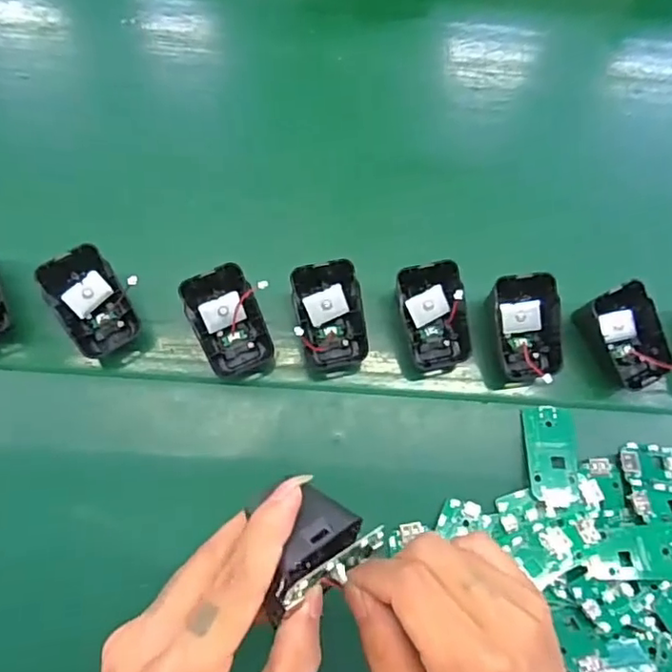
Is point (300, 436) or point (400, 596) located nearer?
point (400, 596)

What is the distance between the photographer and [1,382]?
1.238ft

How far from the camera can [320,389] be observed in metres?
0.40

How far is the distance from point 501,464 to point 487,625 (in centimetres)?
17.0

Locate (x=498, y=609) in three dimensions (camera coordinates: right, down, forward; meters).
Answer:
(0.064, 0.107, 0.233)

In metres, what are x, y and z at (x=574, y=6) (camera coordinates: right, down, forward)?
(0.266, -0.369, 0.650)

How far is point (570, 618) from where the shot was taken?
0.35 meters

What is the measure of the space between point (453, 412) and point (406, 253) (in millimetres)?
368

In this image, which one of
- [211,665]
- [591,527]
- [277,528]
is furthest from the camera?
[591,527]

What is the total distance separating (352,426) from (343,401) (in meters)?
0.02

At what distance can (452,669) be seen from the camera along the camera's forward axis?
21.7 cm

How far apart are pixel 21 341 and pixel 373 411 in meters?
0.25

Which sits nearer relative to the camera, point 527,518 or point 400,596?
point 400,596

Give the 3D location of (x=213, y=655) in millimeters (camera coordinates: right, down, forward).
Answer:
(-44, 114, 212)

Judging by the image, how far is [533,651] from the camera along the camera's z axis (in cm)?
22.9

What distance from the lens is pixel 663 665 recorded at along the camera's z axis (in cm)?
34.3

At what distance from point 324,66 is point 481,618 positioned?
0.58 meters

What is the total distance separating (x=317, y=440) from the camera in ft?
1.25

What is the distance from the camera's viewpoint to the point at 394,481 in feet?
1.24

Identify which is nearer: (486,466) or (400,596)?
(400,596)

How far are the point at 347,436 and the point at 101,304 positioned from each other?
188 millimetres

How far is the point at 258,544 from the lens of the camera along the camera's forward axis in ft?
0.76

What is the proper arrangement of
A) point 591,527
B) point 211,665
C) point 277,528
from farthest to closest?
point 591,527, point 277,528, point 211,665
